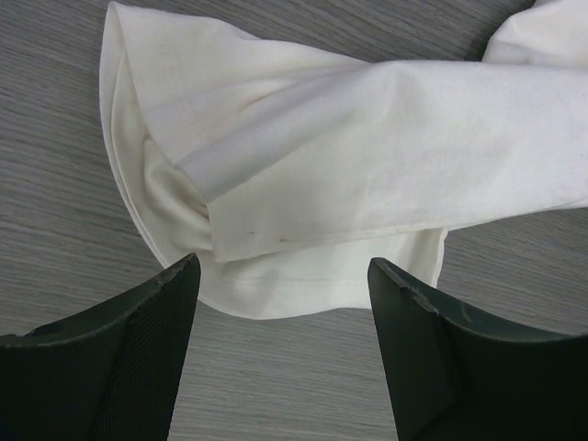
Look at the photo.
Is the point at (428, 102) further back in the scene than the point at (547, 314)? Answer: No
Give an estimate of the distance between the point at (38, 323) and the point at (428, 102). (Unit: cm) Answer: Somewhere around 22.3 cm.
The point at (251, 59) to the point at (547, 314), how far, in cm? Answer: Looks like 27.1 cm.
